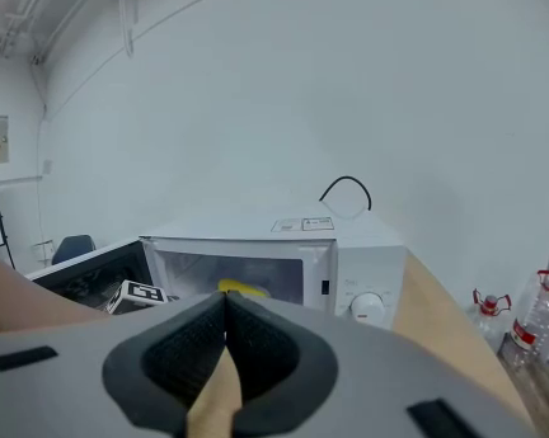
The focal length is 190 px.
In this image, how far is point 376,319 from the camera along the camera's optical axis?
0.209 meters

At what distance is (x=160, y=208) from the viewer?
0.890 meters

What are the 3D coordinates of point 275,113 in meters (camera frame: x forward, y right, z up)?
(0.692, 0.016, 0.411)

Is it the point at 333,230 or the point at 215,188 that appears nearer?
the point at 333,230

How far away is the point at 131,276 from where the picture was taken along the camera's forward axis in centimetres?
27.3

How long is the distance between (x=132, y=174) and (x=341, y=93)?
1.115m

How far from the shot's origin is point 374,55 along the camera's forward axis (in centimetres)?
57.0

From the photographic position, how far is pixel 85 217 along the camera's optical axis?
1053 mm

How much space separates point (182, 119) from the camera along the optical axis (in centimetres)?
75.3

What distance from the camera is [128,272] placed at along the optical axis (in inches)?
10.54

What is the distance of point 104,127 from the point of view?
32.96 inches

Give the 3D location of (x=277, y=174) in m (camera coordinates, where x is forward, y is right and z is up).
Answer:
(0.752, 0.016, 0.175)

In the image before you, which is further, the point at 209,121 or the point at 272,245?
the point at 209,121

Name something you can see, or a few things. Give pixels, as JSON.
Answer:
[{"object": "corn", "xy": [243, 288]}]

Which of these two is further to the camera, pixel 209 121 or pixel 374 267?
pixel 209 121

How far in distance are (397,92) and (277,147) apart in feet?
1.687

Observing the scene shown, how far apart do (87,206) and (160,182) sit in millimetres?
853

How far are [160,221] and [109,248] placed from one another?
0.756 metres
